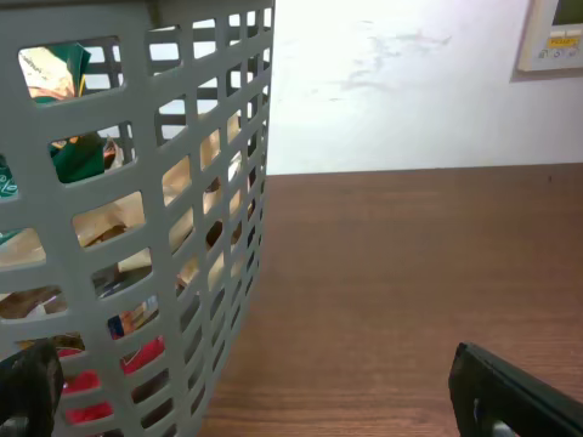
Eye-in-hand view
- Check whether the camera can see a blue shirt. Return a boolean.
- false
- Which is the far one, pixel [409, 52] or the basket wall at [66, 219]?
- pixel [409, 52]
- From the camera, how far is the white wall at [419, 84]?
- 57 cm
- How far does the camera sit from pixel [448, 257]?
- 43 cm
